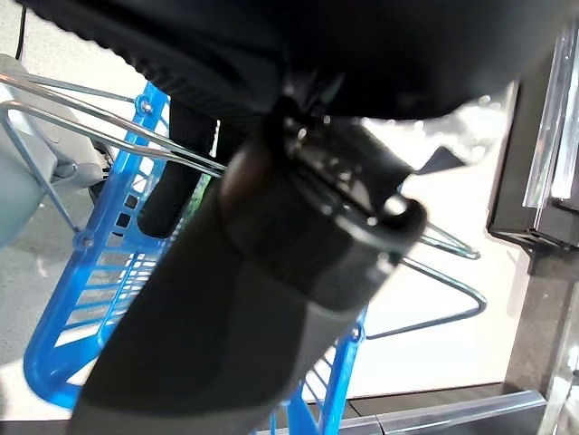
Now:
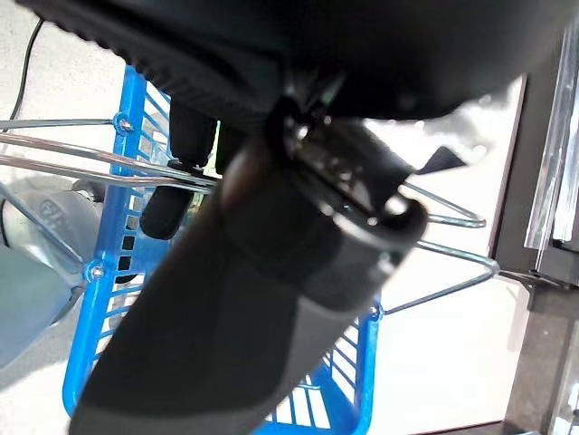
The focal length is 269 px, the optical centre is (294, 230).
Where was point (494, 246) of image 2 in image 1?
[493, 210]
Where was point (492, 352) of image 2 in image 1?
[491, 314]
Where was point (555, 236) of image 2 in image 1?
[554, 194]
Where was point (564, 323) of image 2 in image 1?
[564, 285]
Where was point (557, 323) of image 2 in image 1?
[557, 285]
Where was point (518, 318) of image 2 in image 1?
[518, 282]
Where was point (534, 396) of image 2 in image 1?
[533, 357]
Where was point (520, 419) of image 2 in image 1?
[520, 379]
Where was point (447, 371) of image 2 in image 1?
[445, 331]
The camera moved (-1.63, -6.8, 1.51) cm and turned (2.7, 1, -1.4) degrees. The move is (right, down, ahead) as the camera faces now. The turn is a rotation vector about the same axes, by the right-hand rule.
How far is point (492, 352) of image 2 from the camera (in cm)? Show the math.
Same point in image 1: (491, 314)
Lens distortion: small
Without the rotation = (491, 314) rotated by (-2.7, -1, 1.4) degrees = (485, 332)
Parallax in y = 332 - 352 = -20 px
Pixels from centre = 332 - 230 = 102 px
Depth = (focal length · move down - pixels from centre · move ahead) / parallax = (269 · (-6.8) - 102 · 1.51) / (-20) = (-1829.2 - 154.02) / (-20) = -1983.22 / (-20) = 99.2 cm
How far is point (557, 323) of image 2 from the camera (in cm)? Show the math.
Same point in image 1: (557, 285)
Lens distortion: small
Without the rotation = (557, 285) rotated by (-2.7, -1, 1.4) degrees = (549, 304)
Parallax in y = 304 - 323 = -19 px
Pixels from centre = 304 - 230 = 74 px
Depth = (focal length · move down - pixels from centre · move ahead) / parallax = (269 · (-6.8) - 74 · 1.51) / (-19) = (-1829.2 - 111.74) / (-19) = -1940.94 / (-19) = 102.2 cm
